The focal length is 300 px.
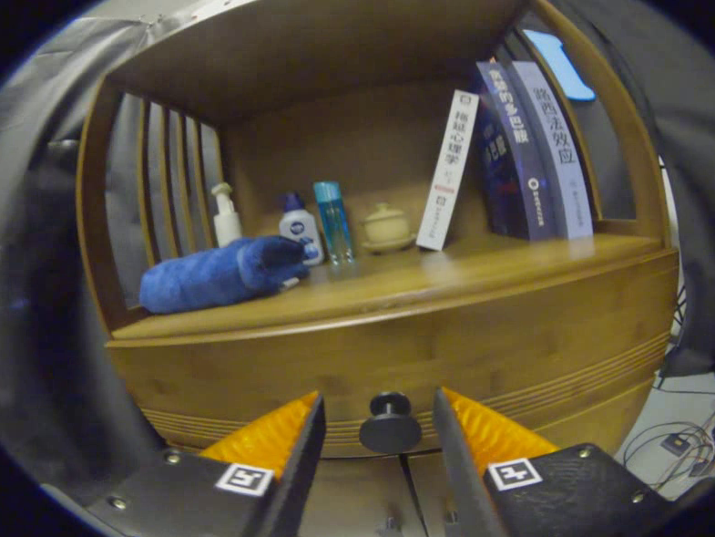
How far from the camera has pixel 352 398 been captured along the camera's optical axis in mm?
188

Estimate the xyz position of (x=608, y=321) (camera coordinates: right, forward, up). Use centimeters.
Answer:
(19.5, 16.7, -4.5)

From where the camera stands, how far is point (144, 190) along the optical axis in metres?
0.30

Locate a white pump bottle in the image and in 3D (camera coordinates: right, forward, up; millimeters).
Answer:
(226, 215), at (-215, 449, 100)

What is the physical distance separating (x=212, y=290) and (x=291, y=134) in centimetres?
41.1

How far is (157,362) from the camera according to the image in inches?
8.08

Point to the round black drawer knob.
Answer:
(390, 422)

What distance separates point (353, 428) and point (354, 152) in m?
0.50

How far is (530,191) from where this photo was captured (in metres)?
0.28

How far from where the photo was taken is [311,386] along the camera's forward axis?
0.621 feet

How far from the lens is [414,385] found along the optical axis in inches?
7.23

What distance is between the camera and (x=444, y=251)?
34.2 centimetres

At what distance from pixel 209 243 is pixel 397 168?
35.8 cm

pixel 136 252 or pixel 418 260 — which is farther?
pixel 136 252

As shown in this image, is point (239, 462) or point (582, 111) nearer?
point (239, 462)

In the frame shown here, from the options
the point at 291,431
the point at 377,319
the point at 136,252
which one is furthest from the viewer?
the point at 136,252

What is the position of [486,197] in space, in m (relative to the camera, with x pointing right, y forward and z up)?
(0.210, 0.445, 0.137)

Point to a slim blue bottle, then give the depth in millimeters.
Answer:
(333, 220), 453 millimeters

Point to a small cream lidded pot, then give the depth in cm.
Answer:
(386, 227), 42.1 cm

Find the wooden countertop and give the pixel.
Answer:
(483, 265)

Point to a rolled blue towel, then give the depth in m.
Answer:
[219, 274], 0.254 m

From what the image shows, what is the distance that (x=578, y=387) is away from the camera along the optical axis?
17.1 centimetres

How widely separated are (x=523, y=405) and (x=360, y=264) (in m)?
0.27
